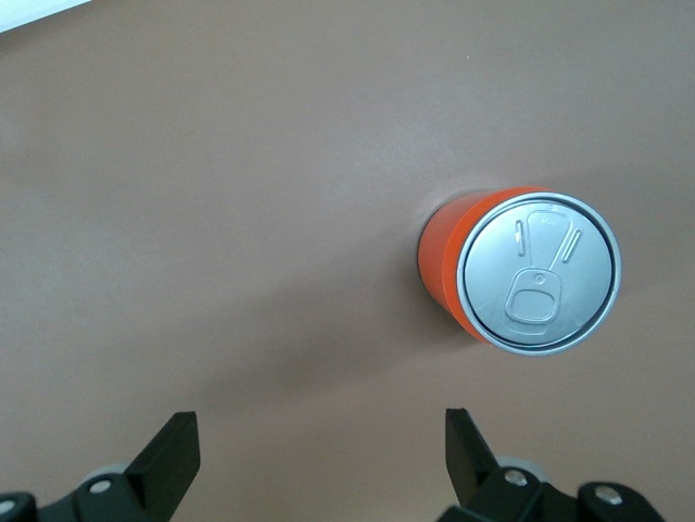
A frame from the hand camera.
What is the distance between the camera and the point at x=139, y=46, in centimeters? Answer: 59.2 centimeters
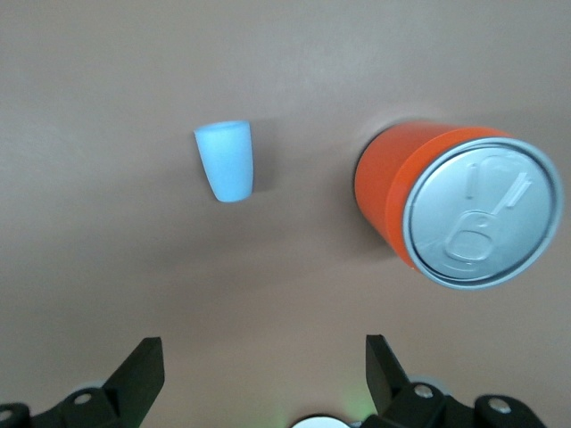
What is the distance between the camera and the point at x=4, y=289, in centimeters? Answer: 59.5 centimeters
